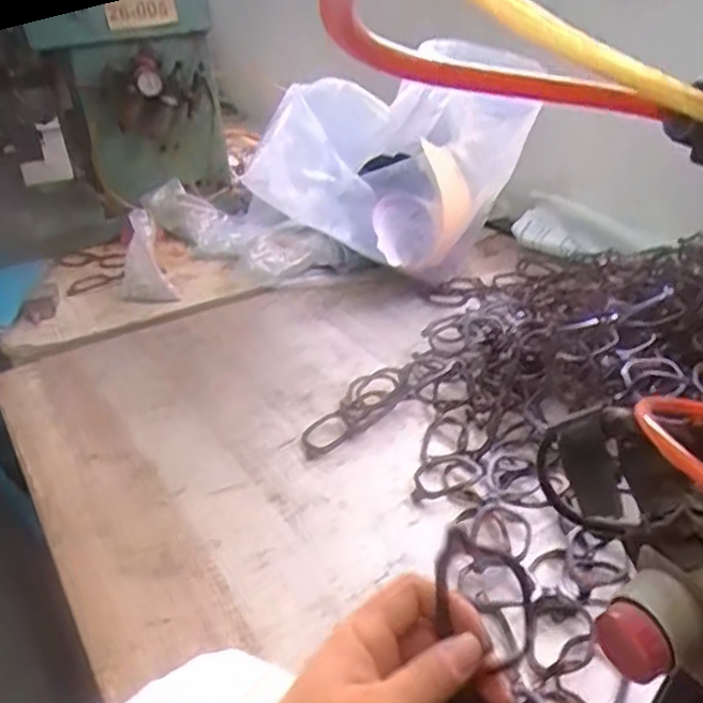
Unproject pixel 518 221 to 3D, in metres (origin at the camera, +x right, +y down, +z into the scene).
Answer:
(0.249, -0.195, 1.062)

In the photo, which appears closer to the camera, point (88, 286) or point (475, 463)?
point (475, 463)

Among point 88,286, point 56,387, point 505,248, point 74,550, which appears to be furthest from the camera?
point 505,248

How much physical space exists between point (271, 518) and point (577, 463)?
1.452ft

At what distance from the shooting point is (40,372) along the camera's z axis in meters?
0.787

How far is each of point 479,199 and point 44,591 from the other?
1605mm

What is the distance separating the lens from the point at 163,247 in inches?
40.69

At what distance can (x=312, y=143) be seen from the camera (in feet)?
2.970

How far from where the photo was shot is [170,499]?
63.6cm

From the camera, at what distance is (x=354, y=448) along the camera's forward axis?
69.9 cm

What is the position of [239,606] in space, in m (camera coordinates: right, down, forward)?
(-0.086, 0.195, 0.545)

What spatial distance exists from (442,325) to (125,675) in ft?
1.604

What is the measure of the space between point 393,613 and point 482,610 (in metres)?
0.205

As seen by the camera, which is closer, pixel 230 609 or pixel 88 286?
pixel 230 609

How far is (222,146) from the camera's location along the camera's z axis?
1065 millimetres

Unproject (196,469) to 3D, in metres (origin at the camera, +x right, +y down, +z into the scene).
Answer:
(-0.147, 0.112, 0.673)

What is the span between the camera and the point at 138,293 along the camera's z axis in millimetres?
919

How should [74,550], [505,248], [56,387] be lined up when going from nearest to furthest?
[74,550]
[56,387]
[505,248]

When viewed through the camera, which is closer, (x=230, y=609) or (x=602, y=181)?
(x=230, y=609)

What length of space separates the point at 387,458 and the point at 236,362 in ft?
0.764

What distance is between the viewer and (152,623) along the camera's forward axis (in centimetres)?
52.8

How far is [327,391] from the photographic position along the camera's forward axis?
2.546ft

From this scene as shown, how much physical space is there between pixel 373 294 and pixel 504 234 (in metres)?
0.269
